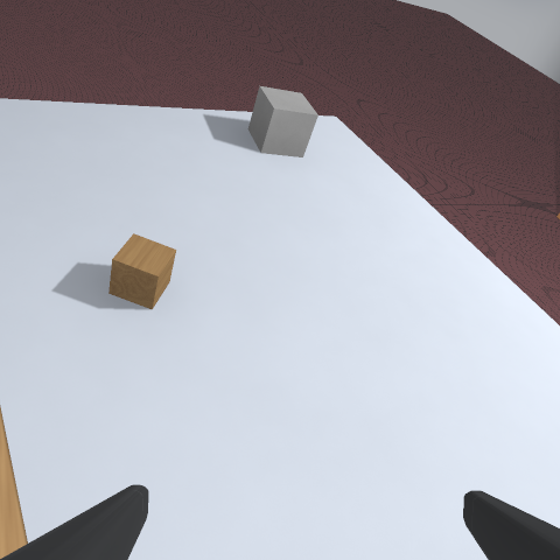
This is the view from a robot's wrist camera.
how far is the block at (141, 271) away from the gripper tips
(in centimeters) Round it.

roughly 21 cm

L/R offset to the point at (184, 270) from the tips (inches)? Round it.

left: 3 in

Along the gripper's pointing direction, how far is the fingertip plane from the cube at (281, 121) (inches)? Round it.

roughly 15 in

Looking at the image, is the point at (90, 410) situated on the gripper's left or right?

left

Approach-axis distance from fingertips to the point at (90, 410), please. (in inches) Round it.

roughly 5 in

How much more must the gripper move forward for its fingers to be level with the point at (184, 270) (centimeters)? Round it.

roughly 24 cm

